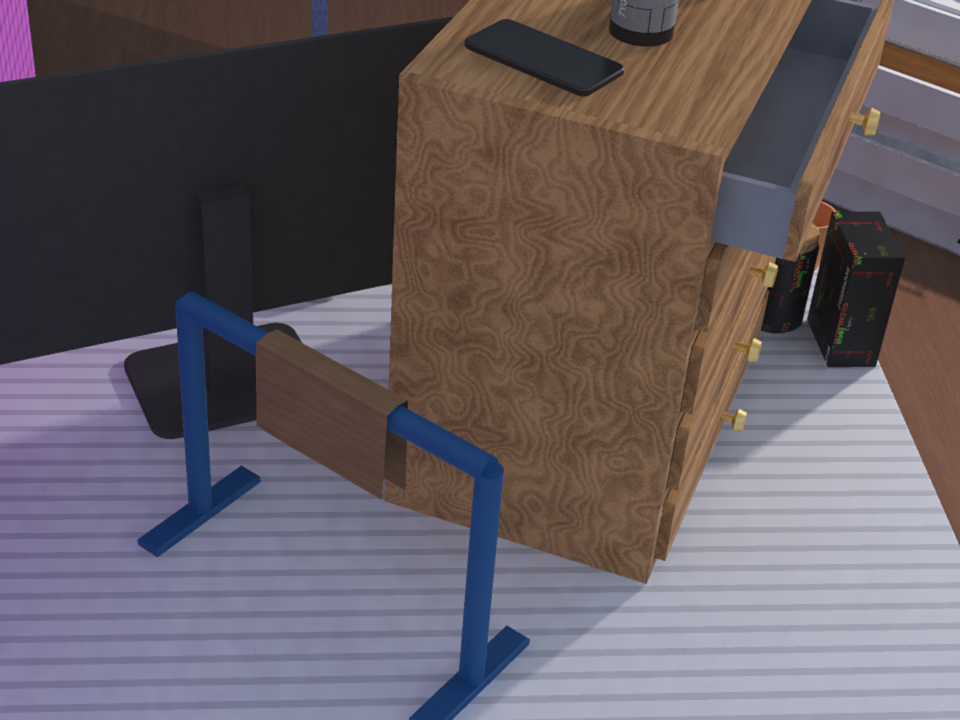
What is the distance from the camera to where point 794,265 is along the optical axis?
6.736ft

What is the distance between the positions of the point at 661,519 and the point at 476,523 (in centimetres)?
31.7

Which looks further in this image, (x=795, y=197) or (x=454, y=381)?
(x=454, y=381)

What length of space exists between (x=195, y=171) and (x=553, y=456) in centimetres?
50.5

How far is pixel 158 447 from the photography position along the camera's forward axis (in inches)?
73.75

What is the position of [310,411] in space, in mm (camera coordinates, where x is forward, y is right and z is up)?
(1543, -162, -49)

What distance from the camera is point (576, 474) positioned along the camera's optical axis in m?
1.695

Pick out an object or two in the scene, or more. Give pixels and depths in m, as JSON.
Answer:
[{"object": "phone", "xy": [544, 57], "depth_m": 1.534}]

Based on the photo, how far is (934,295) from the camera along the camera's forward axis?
3.587 metres

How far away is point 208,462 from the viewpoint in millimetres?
1738

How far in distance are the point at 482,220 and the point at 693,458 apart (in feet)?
1.288

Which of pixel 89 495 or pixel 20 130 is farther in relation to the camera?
pixel 89 495

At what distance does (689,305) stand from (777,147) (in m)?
0.231

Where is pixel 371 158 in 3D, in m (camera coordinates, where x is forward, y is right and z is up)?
(1.868, -0.126, 0.233)

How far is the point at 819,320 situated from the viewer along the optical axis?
2.104m

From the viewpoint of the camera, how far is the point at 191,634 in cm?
165.0

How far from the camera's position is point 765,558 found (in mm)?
1790

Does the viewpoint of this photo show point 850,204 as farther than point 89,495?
Yes
